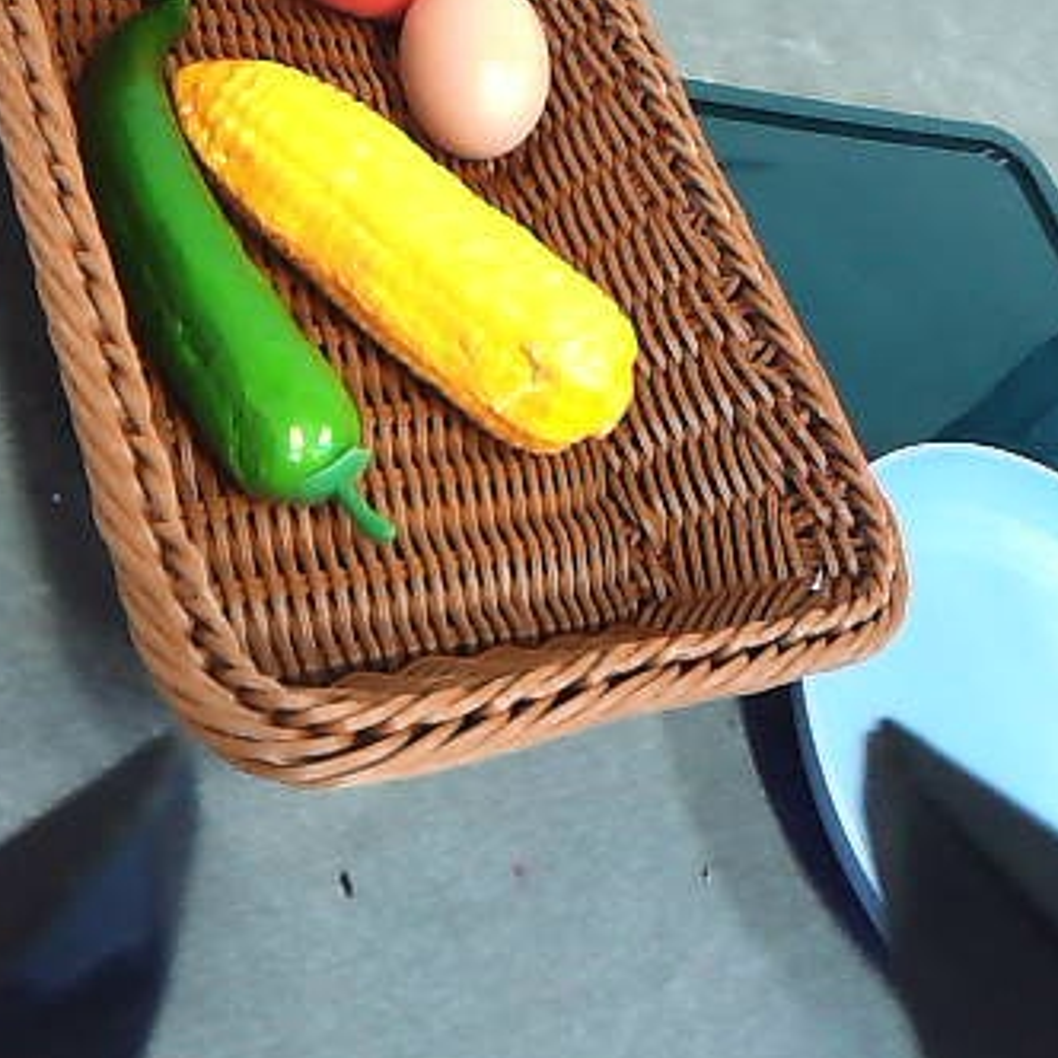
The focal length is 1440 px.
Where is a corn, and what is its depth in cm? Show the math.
Pixel: (422, 259)
Edges: (183, 67), (618, 420)
Size in pixels = √((618 − 183)² + (420 − 67)²) = 560 px
Real size ≈ 14.2 cm
Distance from the camera = focal length × real size ÷ size in pixels = 1440 × 14.2 ÷ 560 = 36.5 cm
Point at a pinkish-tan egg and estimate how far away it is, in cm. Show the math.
Pixel: (470, 52)
Edges: (399, 63), (549, 63)
Size in pixels = 549 − 399 = 150 px
Real size ≈ 4.3 cm
Distance from the camera = focal length × real size ÷ size in pixels = 1440 × 4.3 ÷ 150 = 41.3 cm
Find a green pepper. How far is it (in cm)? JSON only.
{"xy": [272, 409], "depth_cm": 32.0}
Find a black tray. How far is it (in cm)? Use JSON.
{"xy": [960, 307], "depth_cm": 55.0}
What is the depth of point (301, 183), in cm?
35.5
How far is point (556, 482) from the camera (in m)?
0.39
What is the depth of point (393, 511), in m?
0.36
